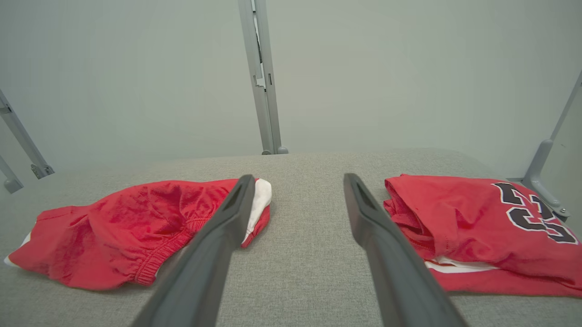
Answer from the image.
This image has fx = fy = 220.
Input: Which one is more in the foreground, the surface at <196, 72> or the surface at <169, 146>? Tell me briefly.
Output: It's the surface at <196, 72>.
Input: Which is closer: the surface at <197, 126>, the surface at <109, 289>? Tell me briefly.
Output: I'd say the surface at <109, 289>.
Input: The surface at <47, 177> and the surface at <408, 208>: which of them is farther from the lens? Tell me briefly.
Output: The surface at <47, 177> is the farther one.
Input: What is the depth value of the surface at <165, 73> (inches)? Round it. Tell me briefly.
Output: About 28 inches.
